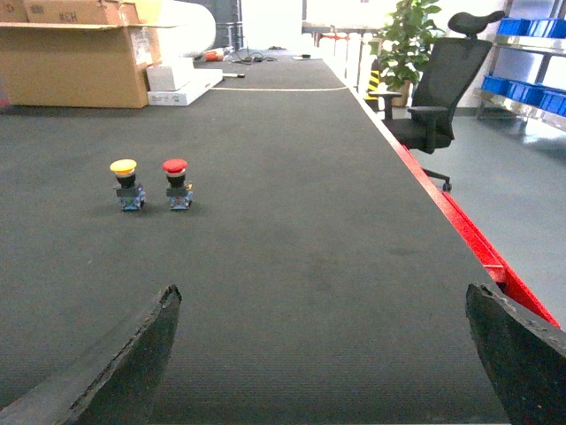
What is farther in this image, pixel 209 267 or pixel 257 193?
pixel 257 193

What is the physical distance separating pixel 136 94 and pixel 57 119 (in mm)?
246

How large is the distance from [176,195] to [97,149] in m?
0.410

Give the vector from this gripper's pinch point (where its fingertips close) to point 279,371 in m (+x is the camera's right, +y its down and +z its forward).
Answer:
(-0.017, 0.121, 0.239)

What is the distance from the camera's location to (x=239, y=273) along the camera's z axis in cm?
45.0

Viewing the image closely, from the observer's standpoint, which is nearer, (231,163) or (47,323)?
(47,323)

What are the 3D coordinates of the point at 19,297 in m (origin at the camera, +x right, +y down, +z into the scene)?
(-0.311, 0.089, 0.410)

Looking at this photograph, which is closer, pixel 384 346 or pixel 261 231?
pixel 384 346

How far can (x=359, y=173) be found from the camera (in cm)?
74.1

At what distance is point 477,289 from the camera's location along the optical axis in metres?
0.121

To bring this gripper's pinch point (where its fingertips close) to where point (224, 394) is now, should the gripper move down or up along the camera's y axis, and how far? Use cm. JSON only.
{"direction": "down", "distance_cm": 13.5}

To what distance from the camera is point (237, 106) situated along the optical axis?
48.15 inches

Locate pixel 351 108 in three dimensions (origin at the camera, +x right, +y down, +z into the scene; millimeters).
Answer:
(215, -382, 1208)

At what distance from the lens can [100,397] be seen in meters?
0.065

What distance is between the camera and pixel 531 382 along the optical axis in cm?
7.8

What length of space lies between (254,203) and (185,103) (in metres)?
0.766

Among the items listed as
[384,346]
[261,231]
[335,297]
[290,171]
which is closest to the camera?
[384,346]

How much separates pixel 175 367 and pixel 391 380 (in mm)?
206

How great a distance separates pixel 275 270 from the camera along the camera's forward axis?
0.457m

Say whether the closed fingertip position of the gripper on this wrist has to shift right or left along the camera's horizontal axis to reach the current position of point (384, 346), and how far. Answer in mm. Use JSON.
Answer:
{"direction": "right", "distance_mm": 88}

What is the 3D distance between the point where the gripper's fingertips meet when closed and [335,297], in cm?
32.3

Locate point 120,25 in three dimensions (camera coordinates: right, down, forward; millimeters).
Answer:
(-489, -572, 1035)

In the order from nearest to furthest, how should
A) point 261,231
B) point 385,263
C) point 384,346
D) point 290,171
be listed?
1. point 384,346
2. point 385,263
3. point 261,231
4. point 290,171

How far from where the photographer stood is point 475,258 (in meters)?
0.483

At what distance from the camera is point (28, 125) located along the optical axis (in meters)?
1.009

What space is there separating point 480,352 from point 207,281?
14.79 inches

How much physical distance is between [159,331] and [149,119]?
1.112 metres
